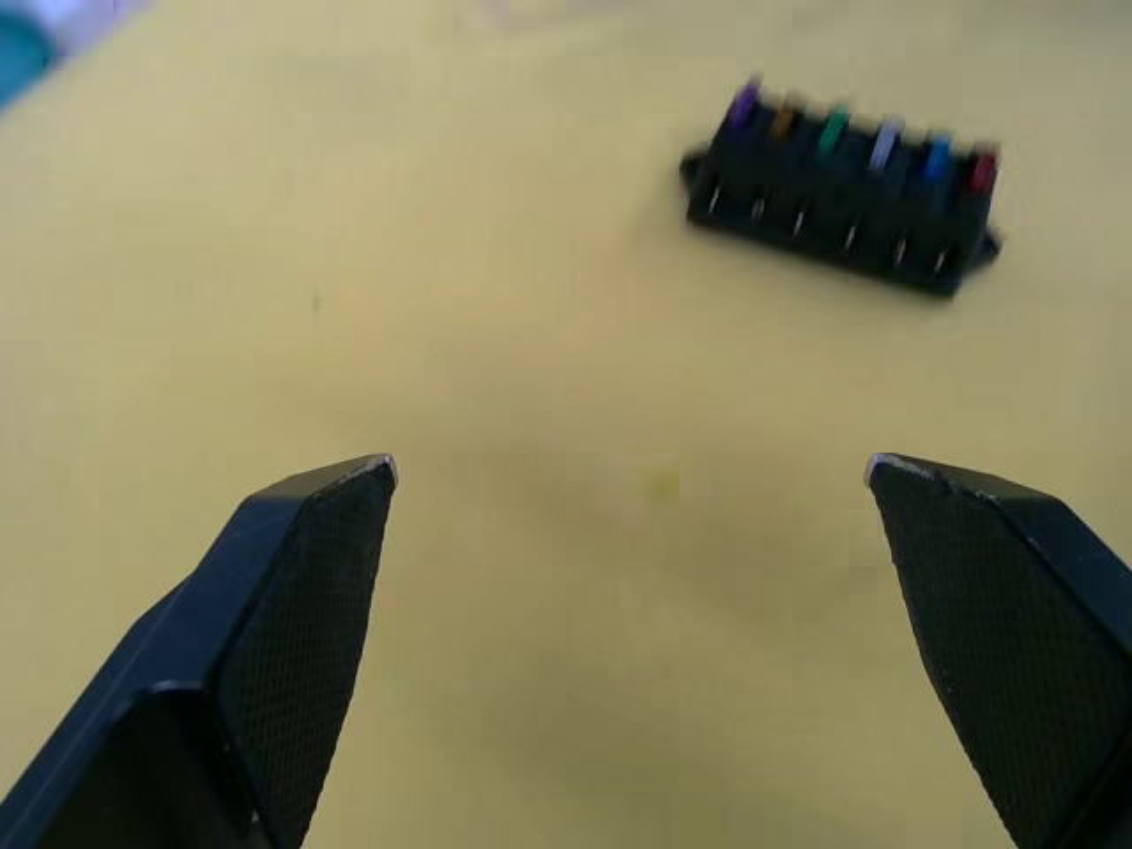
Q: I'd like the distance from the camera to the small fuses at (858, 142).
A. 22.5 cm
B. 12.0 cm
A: A.
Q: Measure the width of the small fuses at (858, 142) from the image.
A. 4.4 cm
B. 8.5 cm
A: A.
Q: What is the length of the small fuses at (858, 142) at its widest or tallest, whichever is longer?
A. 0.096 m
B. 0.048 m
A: A.
